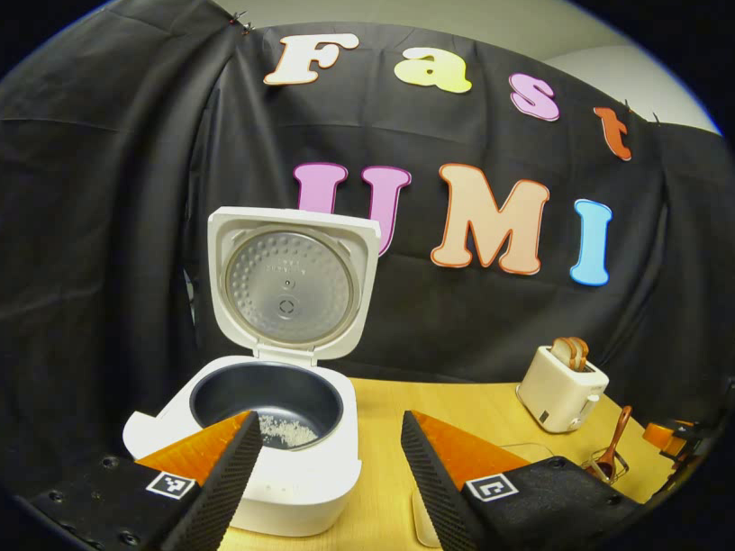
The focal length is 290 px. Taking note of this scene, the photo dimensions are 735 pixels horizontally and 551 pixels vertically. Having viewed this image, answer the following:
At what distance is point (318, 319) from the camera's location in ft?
1.327

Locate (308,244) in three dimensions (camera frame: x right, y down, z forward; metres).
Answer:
(-0.073, -0.045, 0.353)

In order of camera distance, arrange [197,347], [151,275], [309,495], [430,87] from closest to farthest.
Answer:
[309,495] < [151,275] < [430,87] < [197,347]

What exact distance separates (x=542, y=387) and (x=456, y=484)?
2.004 ft

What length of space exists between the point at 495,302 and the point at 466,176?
14.93 inches

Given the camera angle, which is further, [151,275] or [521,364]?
[521,364]

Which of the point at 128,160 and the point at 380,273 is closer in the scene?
the point at 128,160

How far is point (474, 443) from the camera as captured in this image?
3.88 inches

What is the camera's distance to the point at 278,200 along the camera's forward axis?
70.7 cm

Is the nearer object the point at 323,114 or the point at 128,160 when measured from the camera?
the point at 128,160

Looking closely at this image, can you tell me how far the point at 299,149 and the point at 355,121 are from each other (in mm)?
172

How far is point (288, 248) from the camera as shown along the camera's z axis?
1.171 feet

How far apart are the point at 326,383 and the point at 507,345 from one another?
605 mm

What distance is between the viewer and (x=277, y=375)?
15.81 inches

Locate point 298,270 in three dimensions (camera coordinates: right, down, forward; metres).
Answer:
(-0.091, -0.008, 0.373)

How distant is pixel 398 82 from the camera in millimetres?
639

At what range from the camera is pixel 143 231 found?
20.37 inches

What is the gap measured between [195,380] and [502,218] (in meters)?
0.760

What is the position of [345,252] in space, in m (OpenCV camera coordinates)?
(-0.027, -0.033, 0.358)

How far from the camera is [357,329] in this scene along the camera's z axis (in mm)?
407

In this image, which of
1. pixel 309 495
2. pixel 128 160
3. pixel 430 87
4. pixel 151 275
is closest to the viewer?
pixel 309 495

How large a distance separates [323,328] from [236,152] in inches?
23.94

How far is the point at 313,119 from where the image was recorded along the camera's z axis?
2.219 feet
